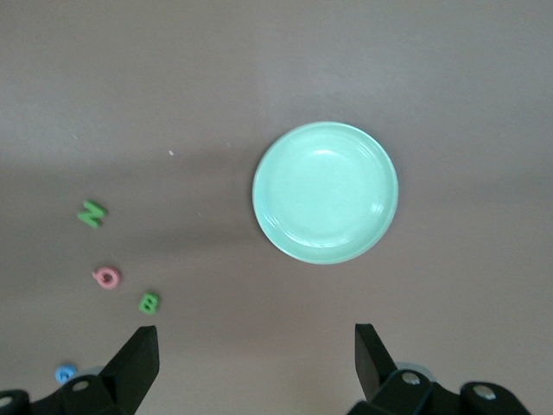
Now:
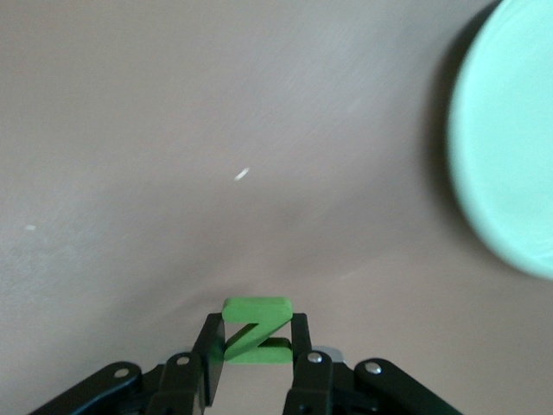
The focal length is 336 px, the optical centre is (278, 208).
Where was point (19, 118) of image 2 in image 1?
[90, 90]
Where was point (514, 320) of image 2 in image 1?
[272, 268]
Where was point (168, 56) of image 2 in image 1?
[160, 91]
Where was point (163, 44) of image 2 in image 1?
[160, 85]
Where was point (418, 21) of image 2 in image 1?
[271, 120]
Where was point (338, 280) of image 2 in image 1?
[198, 215]
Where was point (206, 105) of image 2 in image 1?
[169, 117]
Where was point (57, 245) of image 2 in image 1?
[84, 148]
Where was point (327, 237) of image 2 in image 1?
[200, 194]
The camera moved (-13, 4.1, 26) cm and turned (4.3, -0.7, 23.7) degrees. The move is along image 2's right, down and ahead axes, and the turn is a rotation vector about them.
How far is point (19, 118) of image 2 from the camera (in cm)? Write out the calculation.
In image 1: (90, 90)
Lens distortion: small
With the camera's turn undone = (90, 90) rotated by (-4.3, 0.7, -23.7) degrees = (72, 200)
Disparity in y = 200 - 118 = 82 px
Pixels from centre = 200 - 208 = -8 px
Depth = (focal length * move down - pixels from centre * move ahead) / disparity = (336 * 4.1 - (-8) * 26) / 82 = (1377.6 - (-208)) / 82 = 1585.6 / 82 = 19.3 cm
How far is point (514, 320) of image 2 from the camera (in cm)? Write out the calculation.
In image 1: (272, 268)
Lens distortion: small
With the camera's turn undone = (272, 268) rotated by (-4.3, 0.7, -23.7) degrees = (306, 290)
Disparity in x = 306 - 514 = -208 px
Pixels from centre = 306 - 278 = 28 px
Depth = (focal length * move right - pixels from centre * move ahead) / disparity = (336 * (-13) - 28 * 26) / (-208) = (-4368 - 728) / (-208) = -5096 / (-208) = 24.5 cm
